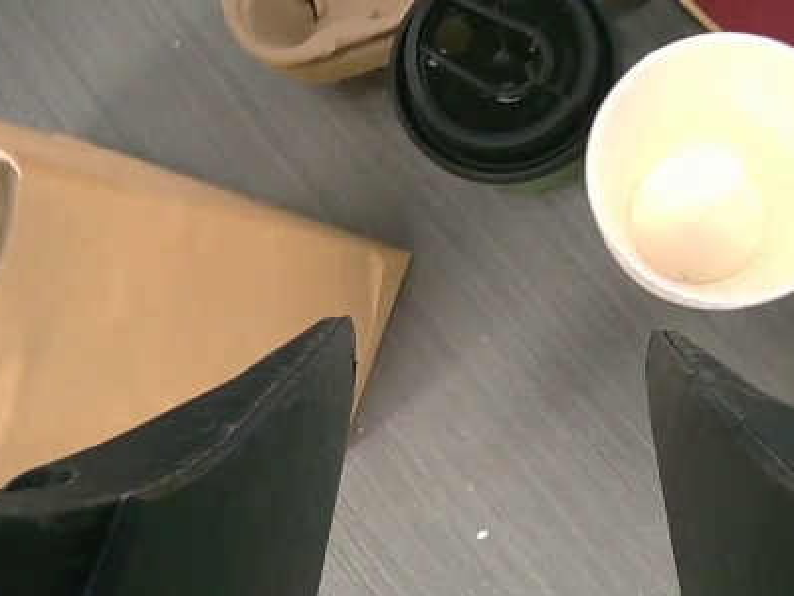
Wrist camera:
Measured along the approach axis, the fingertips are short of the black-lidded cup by 15.8 cm.
